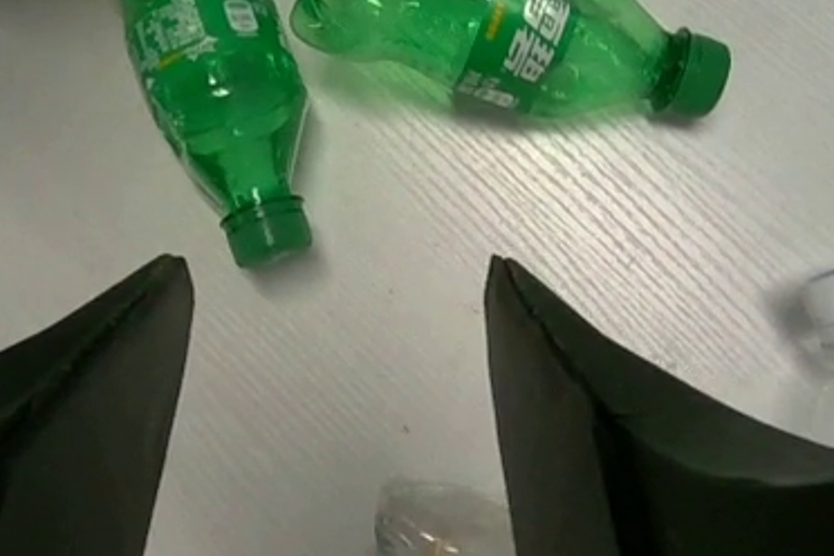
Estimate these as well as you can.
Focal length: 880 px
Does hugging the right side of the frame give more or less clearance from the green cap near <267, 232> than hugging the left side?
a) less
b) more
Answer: b
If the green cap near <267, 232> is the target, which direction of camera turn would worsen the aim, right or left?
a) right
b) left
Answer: a
